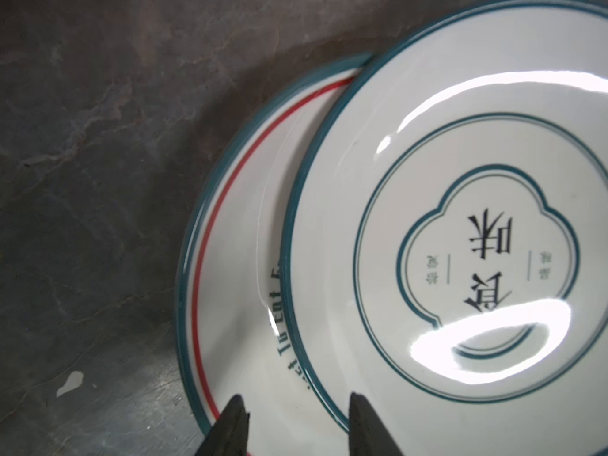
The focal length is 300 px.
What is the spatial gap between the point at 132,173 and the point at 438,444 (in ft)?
0.574

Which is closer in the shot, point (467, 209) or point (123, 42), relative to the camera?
point (123, 42)

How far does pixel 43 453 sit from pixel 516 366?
0.693 feet

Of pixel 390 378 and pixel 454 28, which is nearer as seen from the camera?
pixel 454 28

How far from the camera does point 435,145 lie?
12.8 centimetres

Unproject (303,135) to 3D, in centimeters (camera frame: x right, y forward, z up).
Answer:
(0.0, 11.6, 3.3)

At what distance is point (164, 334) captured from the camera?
0.125 m

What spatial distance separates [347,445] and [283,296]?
0.254 ft

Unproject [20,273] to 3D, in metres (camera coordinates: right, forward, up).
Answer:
(-0.105, 0.107, -0.016)

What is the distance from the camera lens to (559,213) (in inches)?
5.45

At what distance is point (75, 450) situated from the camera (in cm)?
11.7

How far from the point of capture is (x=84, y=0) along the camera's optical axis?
107mm

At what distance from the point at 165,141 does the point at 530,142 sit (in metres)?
0.155

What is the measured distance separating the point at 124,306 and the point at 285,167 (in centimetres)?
8.4

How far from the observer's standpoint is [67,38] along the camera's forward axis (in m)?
0.106

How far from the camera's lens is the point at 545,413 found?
5.63 inches

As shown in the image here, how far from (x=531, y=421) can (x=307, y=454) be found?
11.0cm

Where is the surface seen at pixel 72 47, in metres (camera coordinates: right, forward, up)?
(-0.084, 0.107, 0.061)

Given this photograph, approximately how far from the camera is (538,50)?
12.0 cm

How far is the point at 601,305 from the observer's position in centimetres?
14.4
